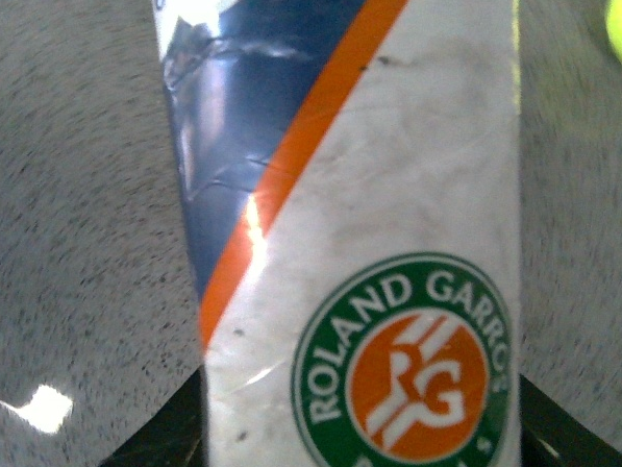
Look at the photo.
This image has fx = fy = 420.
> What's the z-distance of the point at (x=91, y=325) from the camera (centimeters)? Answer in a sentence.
The point at (x=91, y=325) lies at roughly 19.9 centimeters from the camera.
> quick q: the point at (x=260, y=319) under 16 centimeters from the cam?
Yes.
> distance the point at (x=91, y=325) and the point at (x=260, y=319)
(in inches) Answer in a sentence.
The 3D distance between the point at (x=91, y=325) and the point at (x=260, y=319) comes to 6.7 inches.
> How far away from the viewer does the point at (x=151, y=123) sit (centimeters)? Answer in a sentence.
The point at (x=151, y=123) appears at a camera distance of 22.2 centimeters.
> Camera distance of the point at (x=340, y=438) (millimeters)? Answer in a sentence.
In camera coordinates, the point at (x=340, y=438) has a depth of 63 millimeters.
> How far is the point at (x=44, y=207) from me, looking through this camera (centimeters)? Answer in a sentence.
Relative to the camera, the point at (x=44, y=207) sits at a depth of 21.3 centimeters.
